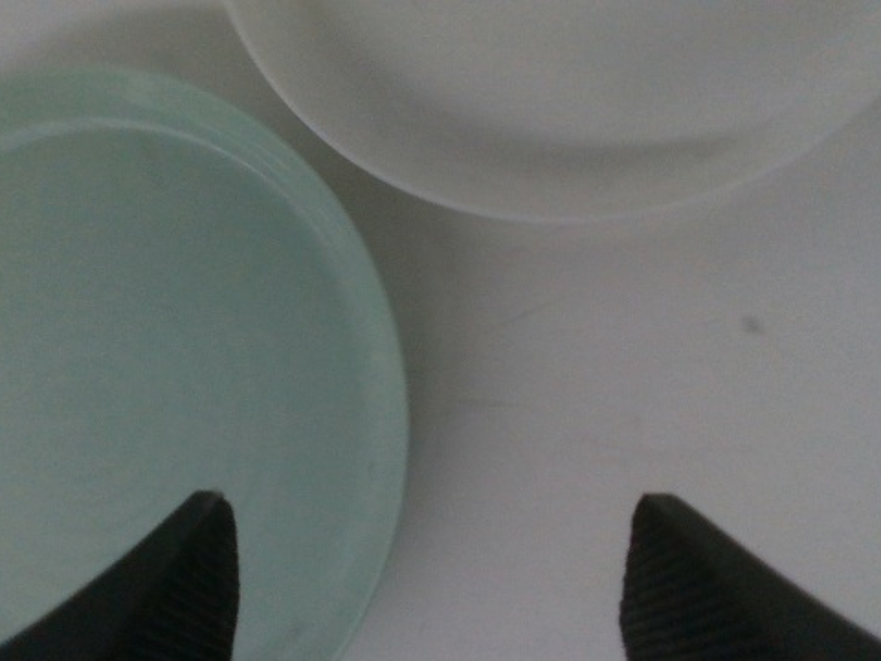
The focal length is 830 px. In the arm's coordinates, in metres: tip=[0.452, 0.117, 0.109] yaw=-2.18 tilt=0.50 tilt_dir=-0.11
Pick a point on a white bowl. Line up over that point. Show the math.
White bowl: pixel (569, 92)
Spot straight below the gripper: (506, 482)
Offset right in the image ≈ 0.017 m
Offset up in the image ≈ 0.098 m
Image right, in the arm's axes = (cos(yaw), sin(yaw)) = (cos(-2.18), sin(-2.18)) = (-0.572, -0.820)
Image up, in the arm's axes = (-sin(yaw), cos(yaw)) = (0.820, -0.572)
Move = offset right * image right + offset up * image up = 0.017 * (-0.572, -0.820) + 0.098 * (0.820, -0.572) = (0.071, -0.070) m
Target = tip + move = (0.452, 0.117) + (0.071, -0.070) = (0.523, 0.047) m
Distance to move = sqrt(0.071^2 + (-0.070)^2) = 0.100 m
Already lined up (within 0.02 m)? 0.100 >= 0.02, so no
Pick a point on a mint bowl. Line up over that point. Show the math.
Mint bowl: pixel (74, 368)
Spot straight below the gripper: (506, 482)
Offset right in the image ≈ -0.120 m
Offset up in the image ≈ 0.029 m
Image right, in the arm's axes = (cos(yaw), sin(yaw)) = (cos(-2.18), sin(-2.18)) = (-0.572, -0.820)
Image up, in the arm's axes = (-sin(yaw), cos(yaw)) = (0.820, -0.572)
Move = offset right * image right + offset up * image up = -0.120 * (-0.572, -0.820) + 0.029 * (0.820, -0.572) = (0.092, 0.082) m
Target = tip + move = (0.452, 0.117) + (0.092, 0.082) = (0.544, 0.199) m
Distance to move = sqrt(0.092^2 + 0.082^2) = 0.123 m
Already lined up (within 0.02 m)? 0.123 >= 0.02, so no
